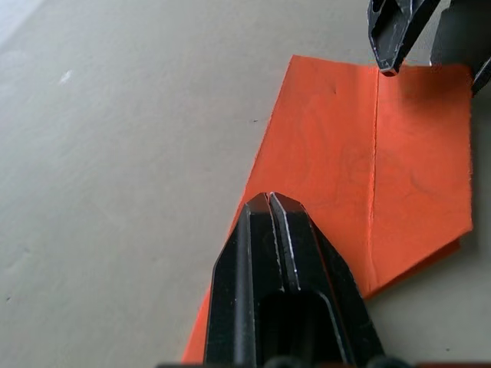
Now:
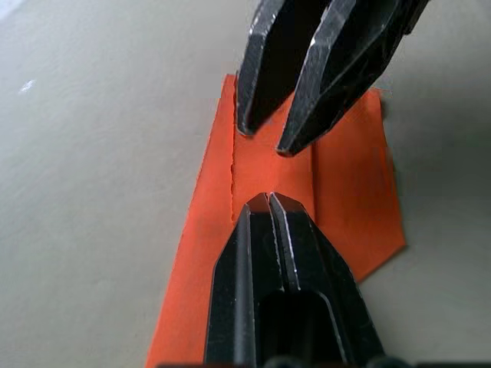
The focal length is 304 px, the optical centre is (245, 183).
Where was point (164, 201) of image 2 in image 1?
[212, 182]
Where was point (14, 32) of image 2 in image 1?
[46, 24]
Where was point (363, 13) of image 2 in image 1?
out of view
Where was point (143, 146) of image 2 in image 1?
[185, 131]
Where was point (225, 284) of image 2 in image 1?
on the gripper
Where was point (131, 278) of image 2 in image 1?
[188, 255]
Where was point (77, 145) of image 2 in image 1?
[121, 131]
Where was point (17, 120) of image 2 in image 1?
[60, 109]
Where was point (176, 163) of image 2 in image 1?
[219, 146]
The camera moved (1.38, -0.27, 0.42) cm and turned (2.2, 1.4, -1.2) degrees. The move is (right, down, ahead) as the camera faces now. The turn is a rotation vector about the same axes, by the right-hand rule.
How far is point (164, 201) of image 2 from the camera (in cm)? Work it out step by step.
In image 1: (212, 182)
Lens distortion: small
Without the rotation = (212, 182) rotated by (-2.2, -1.4, 1.2) degrees = (204, 193)
Parallax in x = 204 - 164 = 40 px
Pixels from centre = 204 - 245 = -41 px
Depth = (focal length * move right - pixels from centre * move ahead) / parallax = (304 * 1.38 - (-41) * 0.42) / 40 = (419.52 - (-17.22)) / 40 = 436.74 / 40 = 10.9 cm
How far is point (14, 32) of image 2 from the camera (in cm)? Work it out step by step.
In image 1: (46, 24)
Lens distortion: small
Without the rotation = (46, 24) rotated by (-2.2, -1.4, 1.2) degrees = (43, 32)
Parallax in x = 43 - 14 = 29 px
Pixels from centre = 43 - 245 = -202 px
Depth = (focal length * move right - pixels from centre * move ahead) / parallax = (304 * 1.38 - (-202) * 0.42) / 29 = (419.52 - (-84.84)) / 29 = 504.36 / 29 = 17.4 cm
